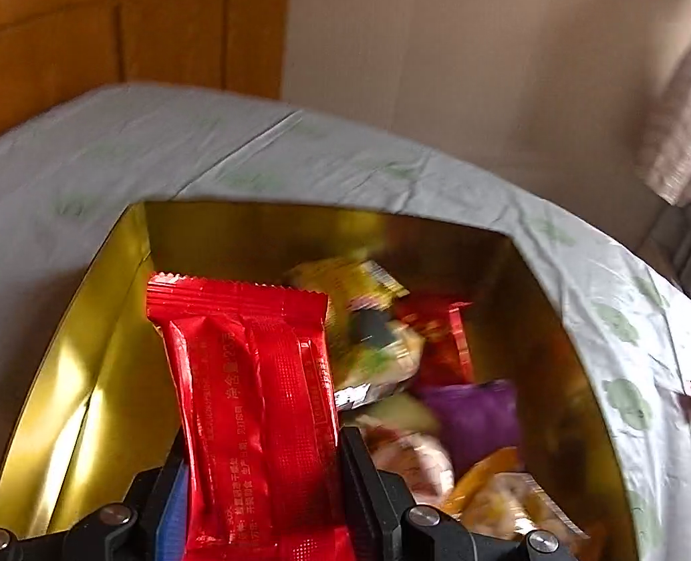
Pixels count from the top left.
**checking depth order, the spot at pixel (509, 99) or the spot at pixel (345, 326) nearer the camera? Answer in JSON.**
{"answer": "spot at pixel (345, 326)"}

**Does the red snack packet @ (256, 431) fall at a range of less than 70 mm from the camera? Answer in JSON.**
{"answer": false}

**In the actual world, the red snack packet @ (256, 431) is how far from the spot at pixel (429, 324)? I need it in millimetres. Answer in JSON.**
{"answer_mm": 166}

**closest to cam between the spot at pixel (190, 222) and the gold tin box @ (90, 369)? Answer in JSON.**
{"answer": "gold tin box @ (90, 369)"}

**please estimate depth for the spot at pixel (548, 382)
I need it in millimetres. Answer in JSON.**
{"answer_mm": 234}

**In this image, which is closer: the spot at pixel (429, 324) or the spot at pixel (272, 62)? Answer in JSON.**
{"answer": "spot at pixel (429, 324)"}

